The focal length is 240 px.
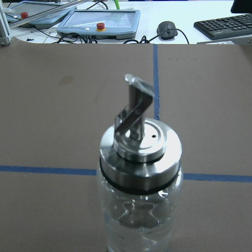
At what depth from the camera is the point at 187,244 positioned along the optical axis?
0.266 m

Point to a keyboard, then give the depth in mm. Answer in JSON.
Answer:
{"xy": [247, 23], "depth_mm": 909}

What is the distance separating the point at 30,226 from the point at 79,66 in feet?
1.199

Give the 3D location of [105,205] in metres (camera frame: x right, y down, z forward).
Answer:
(-0.014, 0.055, 0.168)

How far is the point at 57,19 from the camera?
952 mm

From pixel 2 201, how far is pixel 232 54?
554mm

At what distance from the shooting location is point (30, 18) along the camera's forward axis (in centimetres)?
91.3

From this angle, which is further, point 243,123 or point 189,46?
point 189,46

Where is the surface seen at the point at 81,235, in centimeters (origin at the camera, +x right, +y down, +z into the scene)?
(-5.1, 12.3, 27.4)

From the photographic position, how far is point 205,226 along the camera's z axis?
0.281 m

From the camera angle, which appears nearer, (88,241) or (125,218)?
(125,218)

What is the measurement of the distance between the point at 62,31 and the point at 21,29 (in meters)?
0.201

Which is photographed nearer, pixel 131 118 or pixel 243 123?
pixel 131 118

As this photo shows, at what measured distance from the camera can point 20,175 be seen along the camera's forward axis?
334 millimetres

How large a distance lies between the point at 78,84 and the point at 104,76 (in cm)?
5.7

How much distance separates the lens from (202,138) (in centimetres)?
38.1

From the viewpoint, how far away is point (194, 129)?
0.395 meters

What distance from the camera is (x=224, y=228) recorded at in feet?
0.915
